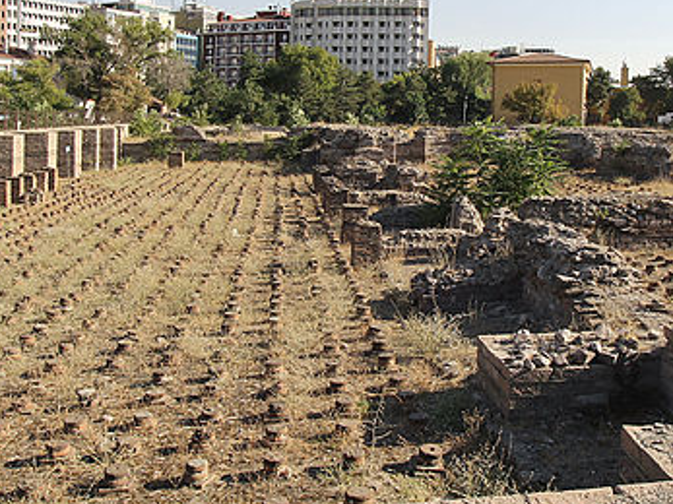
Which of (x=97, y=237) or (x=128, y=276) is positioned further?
(x=97, y=237)

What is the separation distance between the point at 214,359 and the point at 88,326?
1.77m

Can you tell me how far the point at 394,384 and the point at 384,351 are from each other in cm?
87

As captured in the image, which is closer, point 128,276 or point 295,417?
point 295,417

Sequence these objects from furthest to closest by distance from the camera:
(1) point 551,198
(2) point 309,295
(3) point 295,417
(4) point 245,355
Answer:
1. (1) point 551,198
2. (2) point 309,295
3. (4) point 245,355
4. (3) point 295,417

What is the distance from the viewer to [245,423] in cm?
626

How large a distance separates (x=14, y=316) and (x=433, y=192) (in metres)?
8.79

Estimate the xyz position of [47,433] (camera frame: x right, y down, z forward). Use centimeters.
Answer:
(-179, 113, 610)

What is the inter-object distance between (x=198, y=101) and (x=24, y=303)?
54.5 meters

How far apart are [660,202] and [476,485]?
10201 millimetres

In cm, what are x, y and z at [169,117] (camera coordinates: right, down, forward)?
(-906, -735, 5372)

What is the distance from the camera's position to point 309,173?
3146 centimetres

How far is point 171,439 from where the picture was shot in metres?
5.97

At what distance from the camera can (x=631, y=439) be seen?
4629 millimetres

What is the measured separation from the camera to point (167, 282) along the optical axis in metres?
11.4

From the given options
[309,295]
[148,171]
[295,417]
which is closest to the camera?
[295,417]

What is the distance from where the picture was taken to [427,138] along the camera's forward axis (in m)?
33.8

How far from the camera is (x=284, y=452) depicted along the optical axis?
222 inches

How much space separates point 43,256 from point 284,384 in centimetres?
731

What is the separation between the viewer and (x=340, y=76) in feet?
235

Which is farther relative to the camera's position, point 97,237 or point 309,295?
point 97,237

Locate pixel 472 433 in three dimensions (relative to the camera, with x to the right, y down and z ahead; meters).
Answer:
(0.84, 1.12, 5.88)

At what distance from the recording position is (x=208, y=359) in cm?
792
